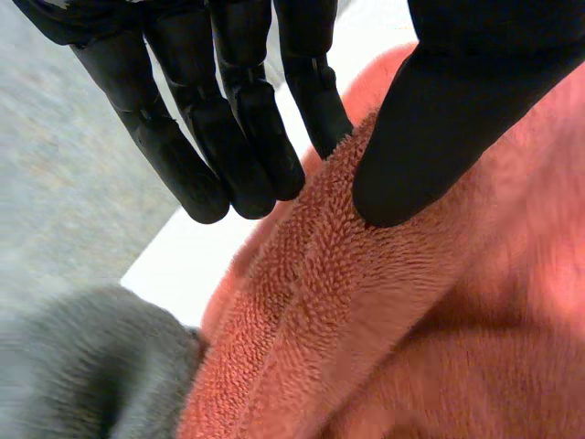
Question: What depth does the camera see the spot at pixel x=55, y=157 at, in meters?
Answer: 0.434 meters

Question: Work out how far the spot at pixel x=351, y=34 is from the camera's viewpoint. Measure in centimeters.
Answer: 47.2 centimeters

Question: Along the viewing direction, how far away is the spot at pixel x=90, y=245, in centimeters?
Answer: 47.7 centimeters

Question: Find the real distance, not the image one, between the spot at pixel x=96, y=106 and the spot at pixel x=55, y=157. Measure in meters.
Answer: 0.080 meters

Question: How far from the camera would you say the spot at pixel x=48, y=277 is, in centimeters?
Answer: 46.2 centimeters

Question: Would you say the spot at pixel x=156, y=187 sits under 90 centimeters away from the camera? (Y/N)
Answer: Y

